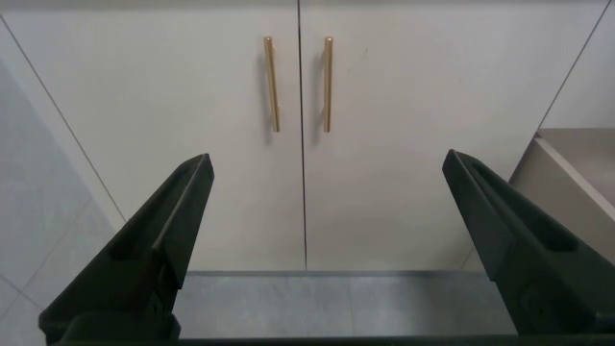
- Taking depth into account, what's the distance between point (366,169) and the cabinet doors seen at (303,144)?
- 12.6 centimetres
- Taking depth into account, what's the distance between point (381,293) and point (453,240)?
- 24.1 centimetres
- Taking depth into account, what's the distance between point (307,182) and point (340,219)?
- 12.9 centimetres
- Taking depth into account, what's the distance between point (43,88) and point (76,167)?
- 14.3 centimetres
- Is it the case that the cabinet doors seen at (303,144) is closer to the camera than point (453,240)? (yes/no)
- Yes
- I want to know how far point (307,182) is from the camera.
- 57.0 centimetres
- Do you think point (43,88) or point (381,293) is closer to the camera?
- Point (43,88)
